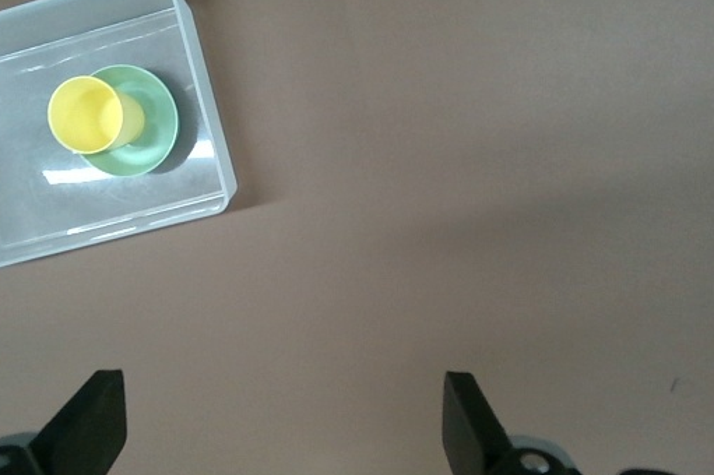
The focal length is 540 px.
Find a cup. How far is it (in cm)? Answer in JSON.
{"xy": [92, 118], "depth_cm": 58.1}
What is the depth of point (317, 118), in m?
0.609
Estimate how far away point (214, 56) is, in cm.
60.8
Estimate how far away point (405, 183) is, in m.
0.612
